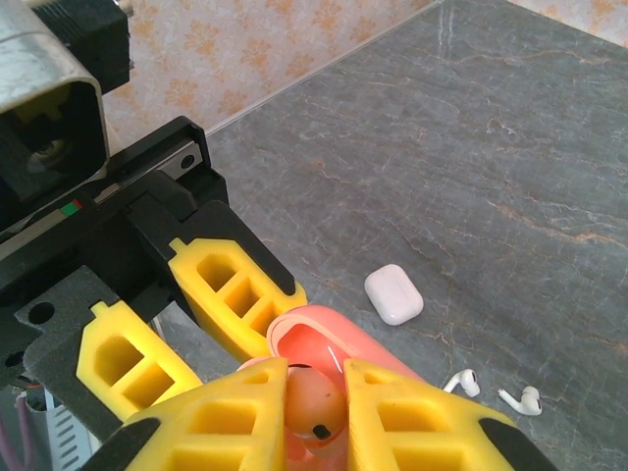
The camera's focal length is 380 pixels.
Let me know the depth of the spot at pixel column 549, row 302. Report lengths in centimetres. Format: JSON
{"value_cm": 36.0}

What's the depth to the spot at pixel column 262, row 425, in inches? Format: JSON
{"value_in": 2.4}

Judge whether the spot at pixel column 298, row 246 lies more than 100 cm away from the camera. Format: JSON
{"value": false}

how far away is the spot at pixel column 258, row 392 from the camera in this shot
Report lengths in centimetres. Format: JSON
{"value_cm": 7.3}

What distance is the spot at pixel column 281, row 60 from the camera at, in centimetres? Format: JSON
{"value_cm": 67.8}

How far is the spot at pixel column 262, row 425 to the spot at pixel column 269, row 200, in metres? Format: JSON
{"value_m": 0.450}

